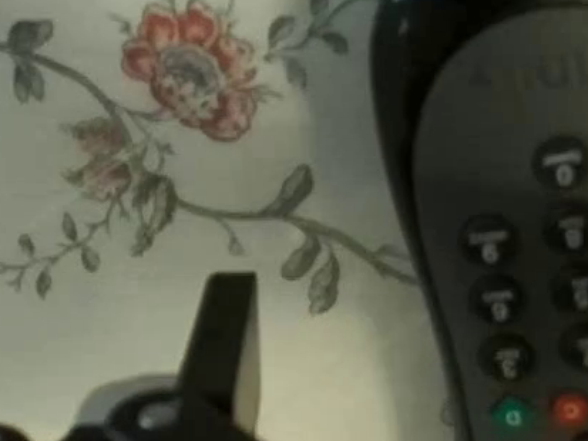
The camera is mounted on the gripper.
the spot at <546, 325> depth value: 16.0 cm
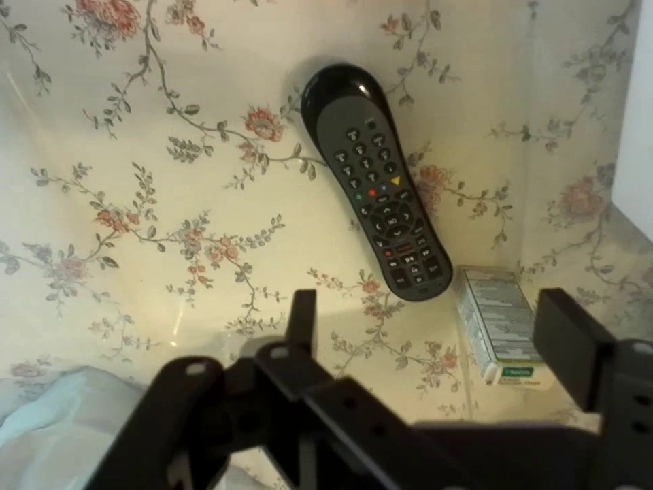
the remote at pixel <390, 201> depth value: 33.9 cm
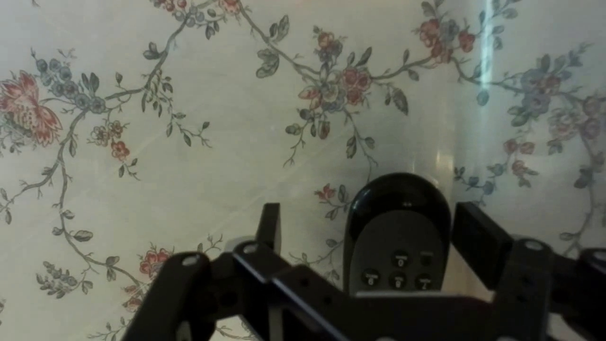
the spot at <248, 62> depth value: 18.1 cm
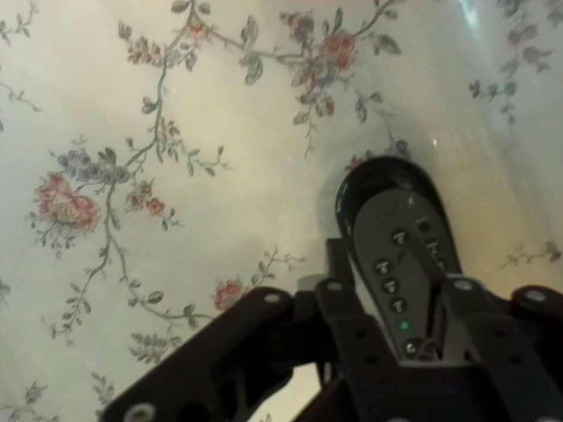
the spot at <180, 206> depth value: 24.4 cm
